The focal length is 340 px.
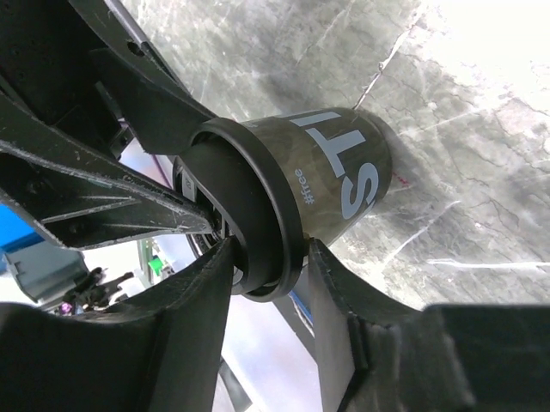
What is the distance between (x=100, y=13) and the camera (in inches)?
6.61

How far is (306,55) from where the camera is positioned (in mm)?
212

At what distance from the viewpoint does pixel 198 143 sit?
15.8cm

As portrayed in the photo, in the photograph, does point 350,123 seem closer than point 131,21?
Yes

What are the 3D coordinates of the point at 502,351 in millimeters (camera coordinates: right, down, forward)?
(20, 14, 31)

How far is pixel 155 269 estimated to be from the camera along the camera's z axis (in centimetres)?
85.8

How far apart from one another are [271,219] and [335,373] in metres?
0.075

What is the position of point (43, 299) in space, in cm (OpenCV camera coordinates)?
(-152.8, 61.1, 214.7)

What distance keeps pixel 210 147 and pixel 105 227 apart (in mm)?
75

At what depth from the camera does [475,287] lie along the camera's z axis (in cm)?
18.9

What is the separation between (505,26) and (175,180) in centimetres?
15.4

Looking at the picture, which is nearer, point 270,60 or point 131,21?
point 270,60

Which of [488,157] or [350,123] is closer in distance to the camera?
[488,157]

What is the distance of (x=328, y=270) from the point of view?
103 mm

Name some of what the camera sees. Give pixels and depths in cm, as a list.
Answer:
- cup (344, 172): 15.8 cm

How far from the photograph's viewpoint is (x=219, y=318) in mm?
116

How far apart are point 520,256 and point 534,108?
0.071 metres

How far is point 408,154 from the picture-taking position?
0.186 meters
